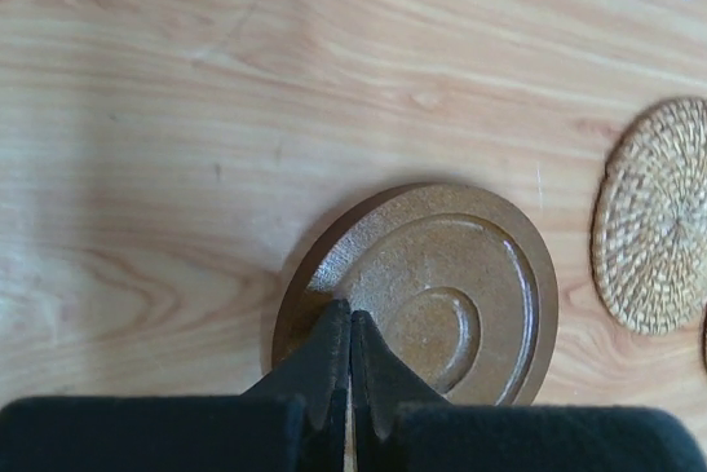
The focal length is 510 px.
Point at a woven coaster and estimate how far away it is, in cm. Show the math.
Position in the image: (672, 204)
Edges: (639, 331), (702, 100)
Span in pixels = √((702 - 639)² + (331 - 100)²) = 239 px
Real span ≈ 10.6 cm
Distance = focal length × real span / span in pixels = 510 × 10.6 / 239 = 22.6 cm
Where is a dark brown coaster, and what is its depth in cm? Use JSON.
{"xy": [449, 265], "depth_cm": 16.6}
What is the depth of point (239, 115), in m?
0.136
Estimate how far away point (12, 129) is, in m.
0.114
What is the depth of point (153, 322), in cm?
13.7
